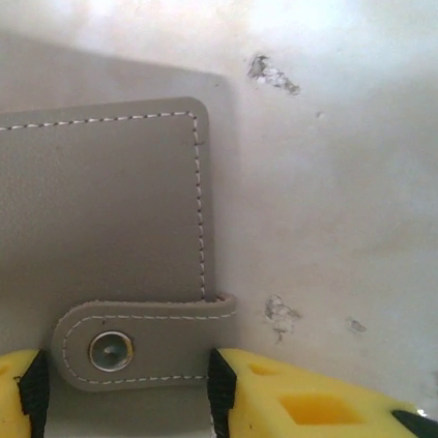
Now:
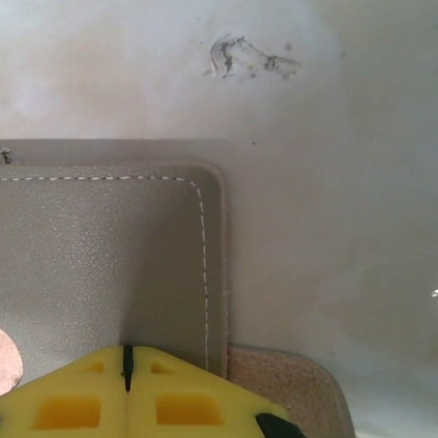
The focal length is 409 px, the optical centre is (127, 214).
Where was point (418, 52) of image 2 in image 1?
out of view
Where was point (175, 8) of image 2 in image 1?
out of view
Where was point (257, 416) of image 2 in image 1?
on the gripper
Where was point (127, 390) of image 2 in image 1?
on the gripper
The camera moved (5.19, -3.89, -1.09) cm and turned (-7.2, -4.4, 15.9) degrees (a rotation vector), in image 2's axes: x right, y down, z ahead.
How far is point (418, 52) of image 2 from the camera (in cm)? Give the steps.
Same point in image 1: out of view, so can't triangulate
Depth: about 5.9 cm
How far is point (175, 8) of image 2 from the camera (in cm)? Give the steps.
Same point in image 1: out of view, so can't triangulate
Depth: about 6.9 cm
